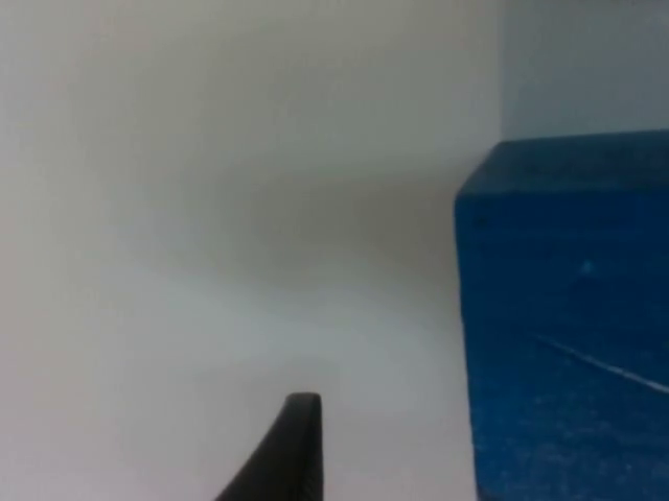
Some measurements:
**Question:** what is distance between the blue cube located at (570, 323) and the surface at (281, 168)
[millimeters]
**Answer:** 82 millimetres

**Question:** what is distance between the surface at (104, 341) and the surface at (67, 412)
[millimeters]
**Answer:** 34 millimetres

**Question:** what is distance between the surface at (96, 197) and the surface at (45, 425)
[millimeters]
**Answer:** 86 millimetres

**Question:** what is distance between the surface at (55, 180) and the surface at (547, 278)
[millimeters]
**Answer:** 139 millimetres

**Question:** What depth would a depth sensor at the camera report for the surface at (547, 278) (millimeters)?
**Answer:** 84 millimetres

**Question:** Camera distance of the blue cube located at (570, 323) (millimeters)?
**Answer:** 85 millimetres

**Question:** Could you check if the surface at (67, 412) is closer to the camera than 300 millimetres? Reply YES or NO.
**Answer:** YES

